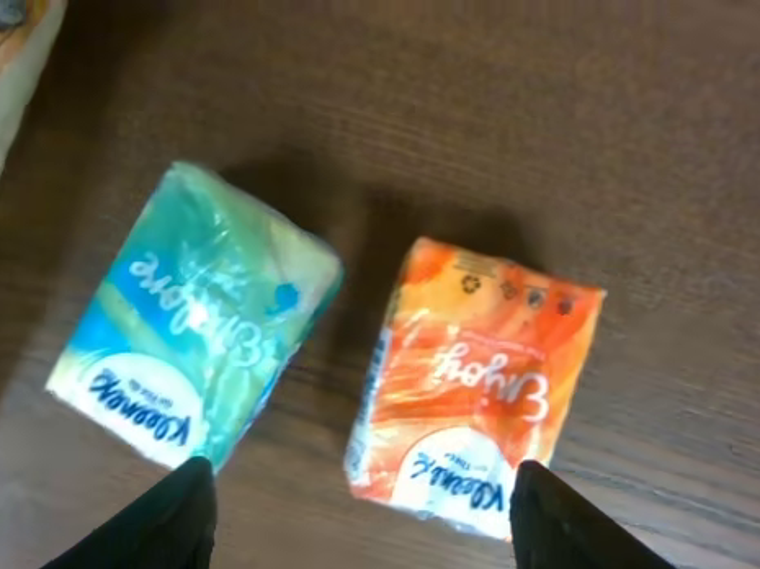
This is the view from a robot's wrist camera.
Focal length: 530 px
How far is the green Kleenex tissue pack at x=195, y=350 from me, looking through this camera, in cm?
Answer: 14.2 centimeters
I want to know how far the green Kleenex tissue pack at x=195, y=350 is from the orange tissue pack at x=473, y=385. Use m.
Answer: 0.075 meters
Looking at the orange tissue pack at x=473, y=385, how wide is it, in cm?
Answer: 5.2 centimeters
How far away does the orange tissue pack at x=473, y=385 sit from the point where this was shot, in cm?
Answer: 14.1 centimeters
